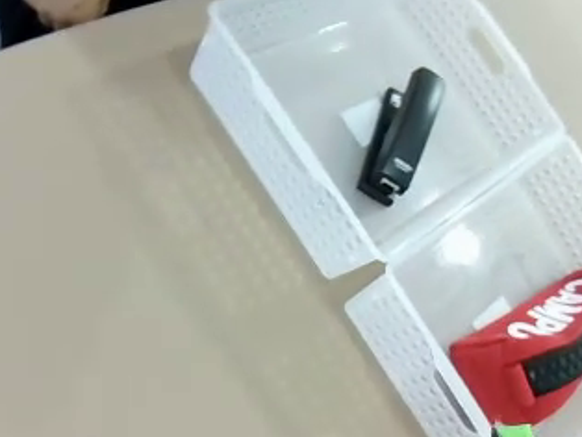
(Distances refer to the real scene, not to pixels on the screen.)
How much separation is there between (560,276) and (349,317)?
0.857 feet

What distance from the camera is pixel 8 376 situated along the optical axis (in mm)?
361

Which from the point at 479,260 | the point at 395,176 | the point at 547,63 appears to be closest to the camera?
the point at 395,176

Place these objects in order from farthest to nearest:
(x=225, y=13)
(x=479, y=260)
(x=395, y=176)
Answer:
(x=479, y=260) > (x=395, y=176) > (x=225, y=13)

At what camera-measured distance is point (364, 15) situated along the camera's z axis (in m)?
0.620

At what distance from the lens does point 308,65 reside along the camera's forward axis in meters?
0.570

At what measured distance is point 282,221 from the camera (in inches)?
19.48

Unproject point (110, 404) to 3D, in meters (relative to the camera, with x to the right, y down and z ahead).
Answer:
(-0.108, 0.111, 0.383)

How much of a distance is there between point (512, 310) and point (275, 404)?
0.253 m

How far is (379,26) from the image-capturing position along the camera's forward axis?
635mm

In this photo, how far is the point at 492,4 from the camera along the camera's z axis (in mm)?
769

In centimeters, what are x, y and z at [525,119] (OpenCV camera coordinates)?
(22.4, -9.7, 61.6)

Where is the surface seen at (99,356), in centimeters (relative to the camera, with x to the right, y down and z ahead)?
(-11.7, 8.3, 39.2)

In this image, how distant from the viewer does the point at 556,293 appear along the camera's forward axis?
1.890 ft

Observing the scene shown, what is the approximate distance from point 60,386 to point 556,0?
81.8cm

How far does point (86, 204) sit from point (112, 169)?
33mm

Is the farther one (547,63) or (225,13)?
(547,63)

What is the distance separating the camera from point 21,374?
1.197 ft

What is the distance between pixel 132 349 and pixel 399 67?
376 mm

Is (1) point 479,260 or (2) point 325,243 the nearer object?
(2) point 325,243

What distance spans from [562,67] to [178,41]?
511 mm

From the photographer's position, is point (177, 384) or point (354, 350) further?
point (354, 350)

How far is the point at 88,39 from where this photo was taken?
1.573 feet
